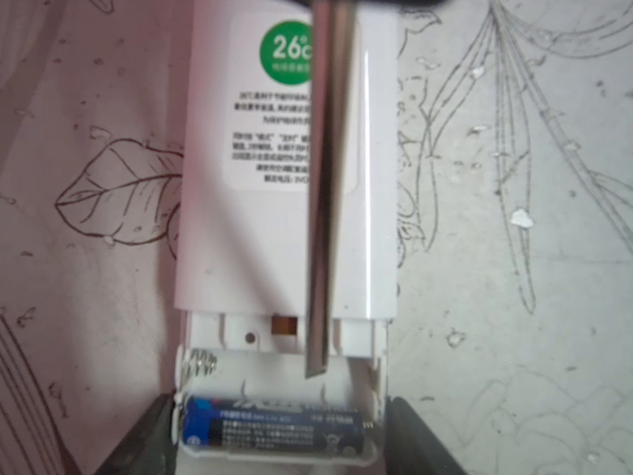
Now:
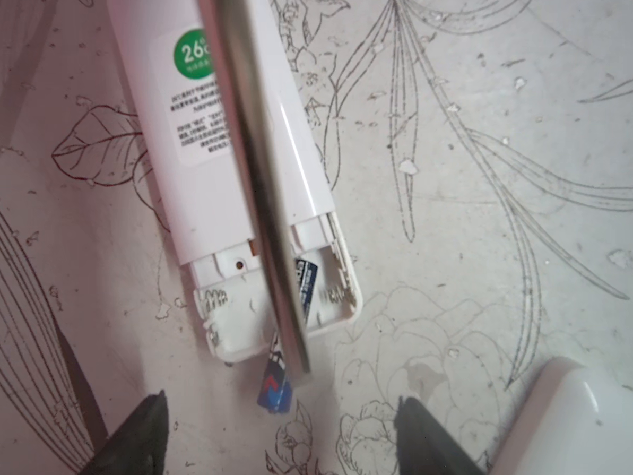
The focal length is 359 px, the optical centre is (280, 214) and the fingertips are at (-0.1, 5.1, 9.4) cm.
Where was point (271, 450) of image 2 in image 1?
out of view
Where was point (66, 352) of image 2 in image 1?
out of view
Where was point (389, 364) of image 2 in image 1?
out of view
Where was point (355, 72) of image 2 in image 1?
[451, 101]
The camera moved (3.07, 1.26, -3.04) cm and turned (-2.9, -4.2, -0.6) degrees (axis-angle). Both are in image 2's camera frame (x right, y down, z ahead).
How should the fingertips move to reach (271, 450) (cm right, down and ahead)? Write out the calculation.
Same point in image 1: out of view, so can't triangulate
Estimated depth ≈ 12.7 cm
Right of the camera ≈ -0.3 cm
Down from the camera ≈ 7.8 cm
Offset = (right, down, depth) - fingertips = (-0.3, 7.8, 12.7) - (-0.1, 5.1, 9.4) = (-0.2, 2.7, 3.3) cm
Between the fingers? no
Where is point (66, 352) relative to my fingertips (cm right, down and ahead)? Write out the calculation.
Same point in image 1: out of view, so can't triangulate
Estimated depth ≈ 13.4 cm
Right of the camera ≈ -8.0 cm
Down from the camera ≈ 4.8 cm
Offset = (right, down, depth) - fingertips = (-8.0, 4.8, 13.4) - (-0.1, 5.1, 9.4) = (-7.9, -0.3, 4.0) cm
Between the fingers? no
